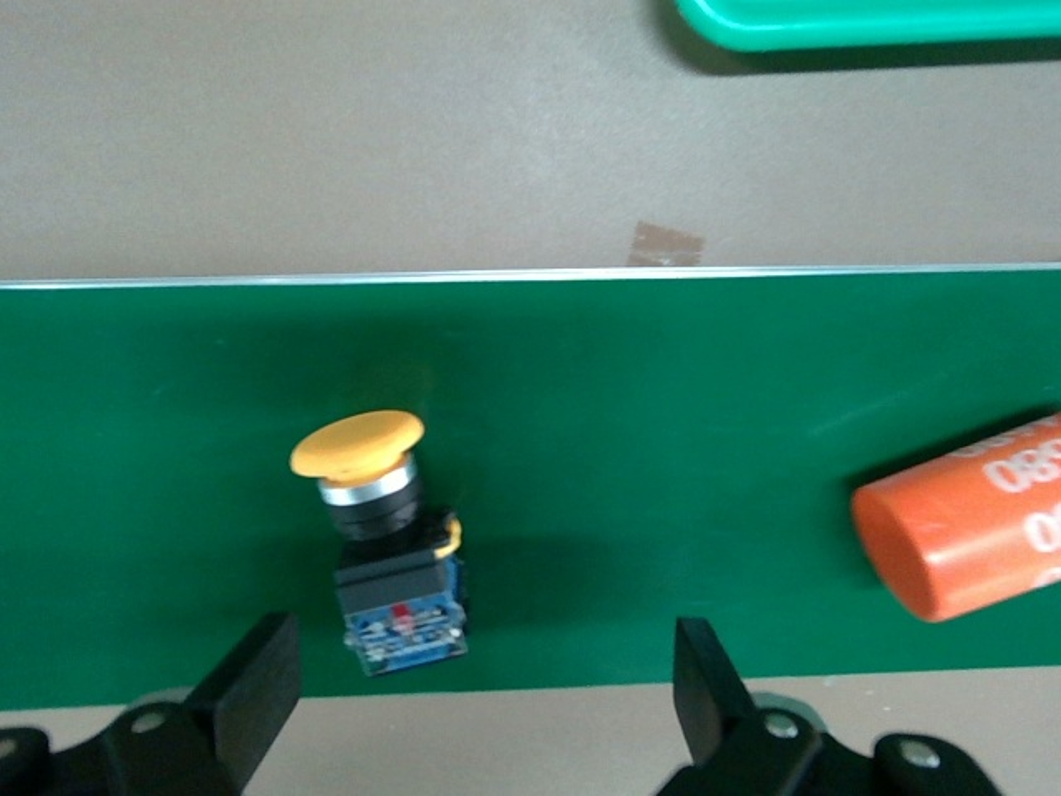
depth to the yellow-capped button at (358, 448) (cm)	18.7
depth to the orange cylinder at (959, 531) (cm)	19.0
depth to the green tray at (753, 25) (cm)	22.2
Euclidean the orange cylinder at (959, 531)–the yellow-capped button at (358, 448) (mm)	180
